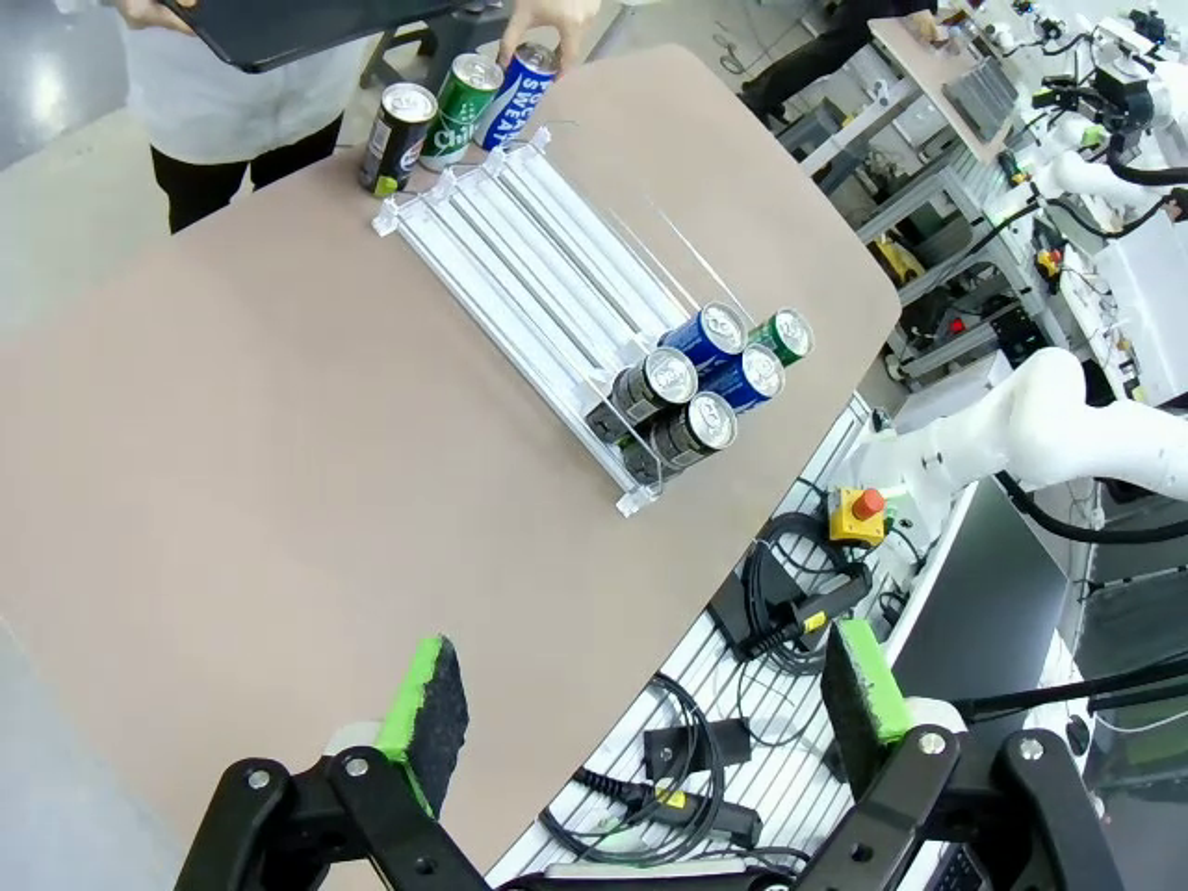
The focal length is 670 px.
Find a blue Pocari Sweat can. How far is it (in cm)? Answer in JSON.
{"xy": [711, 335], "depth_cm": 57.6}
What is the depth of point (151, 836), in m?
0.385
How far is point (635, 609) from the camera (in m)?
0.617
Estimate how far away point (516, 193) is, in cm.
69.8
